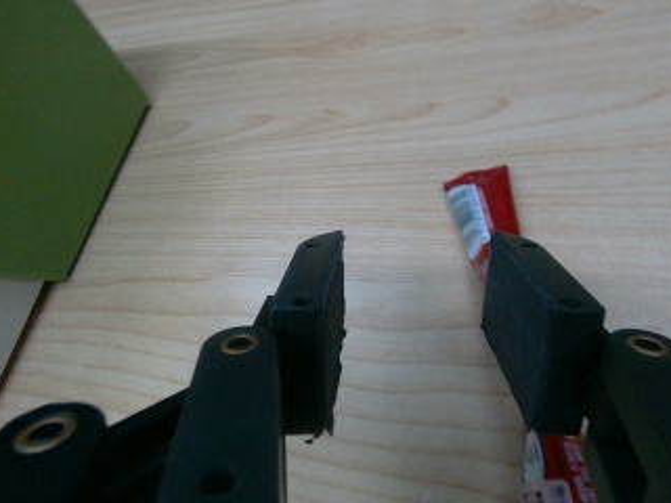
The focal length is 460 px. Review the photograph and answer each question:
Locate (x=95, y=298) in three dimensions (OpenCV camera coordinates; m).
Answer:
(-0.103, 0.020, 0.206)

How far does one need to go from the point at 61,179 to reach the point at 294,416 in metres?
0.18

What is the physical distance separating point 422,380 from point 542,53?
0.549 feet

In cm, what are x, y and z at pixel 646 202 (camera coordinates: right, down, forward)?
(11.3, -1.8, 15.6)

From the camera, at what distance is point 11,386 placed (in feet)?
0.63

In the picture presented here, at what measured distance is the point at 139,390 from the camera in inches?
6.89

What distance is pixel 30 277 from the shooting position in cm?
19.6

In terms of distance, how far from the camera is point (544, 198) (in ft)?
0.55

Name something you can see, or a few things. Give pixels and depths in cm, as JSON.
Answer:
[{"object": "packet", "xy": [483, 214], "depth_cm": 15.8}, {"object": "lid", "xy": [11, 135], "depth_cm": 19.2}]

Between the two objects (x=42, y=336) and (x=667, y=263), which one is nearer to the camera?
(x=667, y=263)

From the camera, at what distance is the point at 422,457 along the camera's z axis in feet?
0.44

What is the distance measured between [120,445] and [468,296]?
12.1cm

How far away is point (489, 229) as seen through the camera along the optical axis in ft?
0.51

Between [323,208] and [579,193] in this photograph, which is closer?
[579,193]

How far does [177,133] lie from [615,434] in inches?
9.71

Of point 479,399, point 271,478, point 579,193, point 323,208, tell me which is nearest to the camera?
point 271,478

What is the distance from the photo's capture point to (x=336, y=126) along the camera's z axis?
22.2cm

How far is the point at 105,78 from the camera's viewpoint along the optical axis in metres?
0.24
